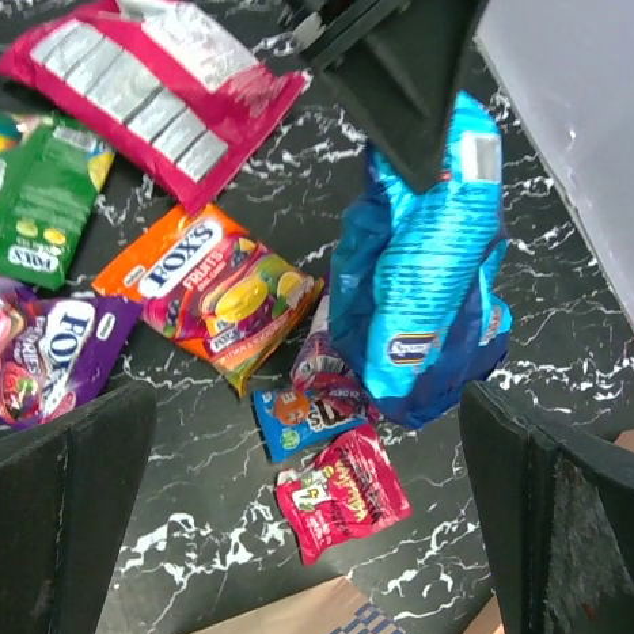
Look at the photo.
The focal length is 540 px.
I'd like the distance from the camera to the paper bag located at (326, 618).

It's 37.3 centimeters away.

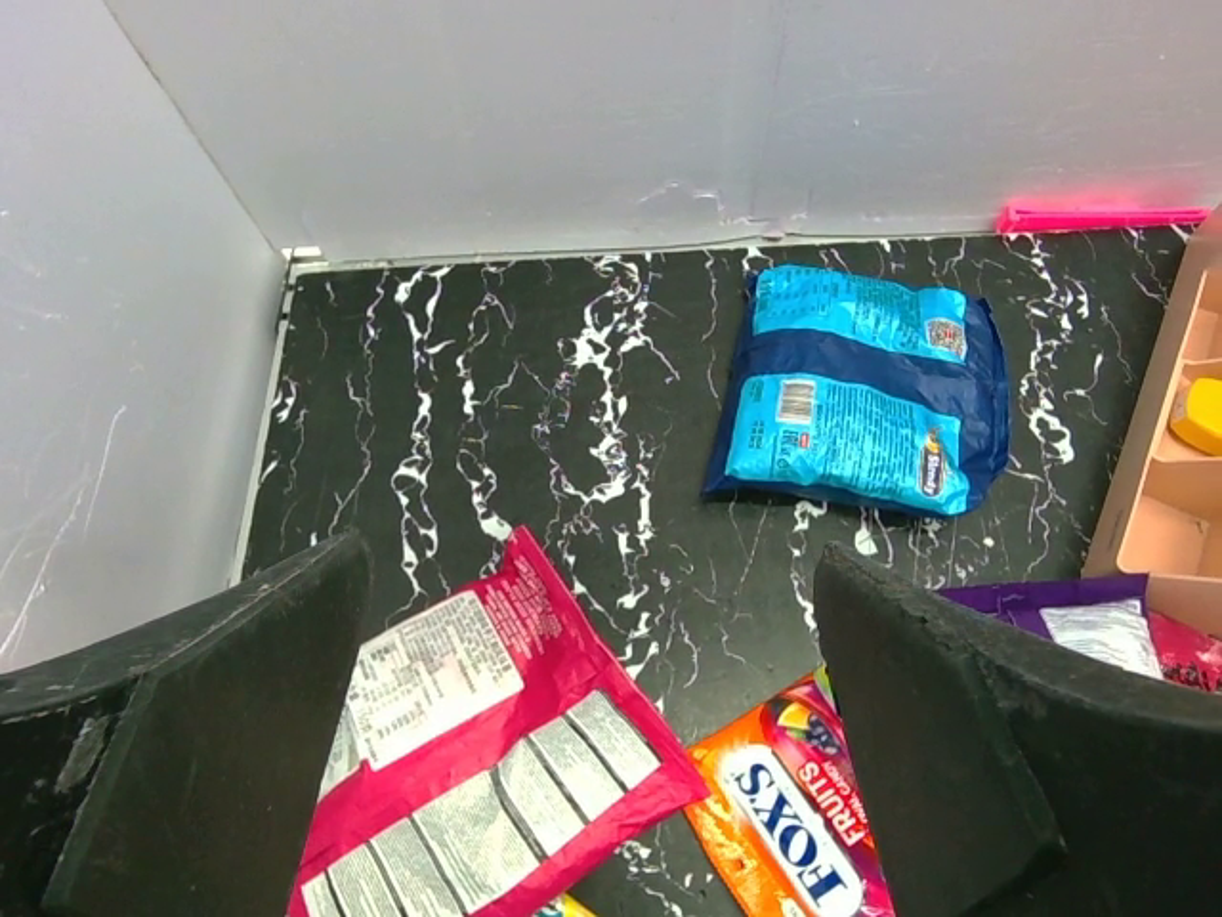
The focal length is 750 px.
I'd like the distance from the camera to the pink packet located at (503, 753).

It's 41.0 centimeters away.

